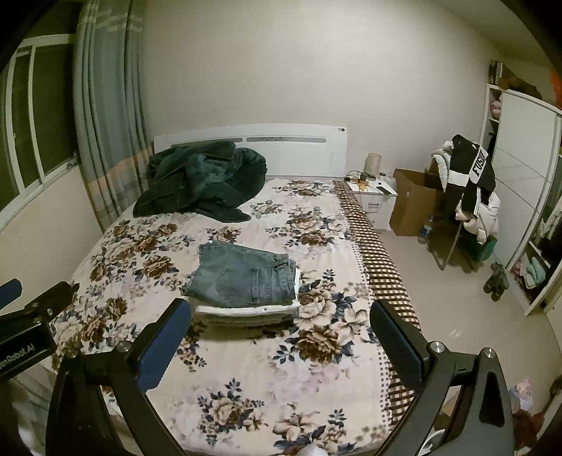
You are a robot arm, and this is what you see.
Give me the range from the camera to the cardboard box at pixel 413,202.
~1.70 m

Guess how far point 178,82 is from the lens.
~1.42 m

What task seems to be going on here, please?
Handling folded clothes on a bed.

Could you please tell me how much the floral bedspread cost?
The photo can't show its price.

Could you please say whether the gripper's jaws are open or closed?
They are open.

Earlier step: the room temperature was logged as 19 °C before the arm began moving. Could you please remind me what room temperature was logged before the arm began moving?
The room temperature was logged as 19 °C.

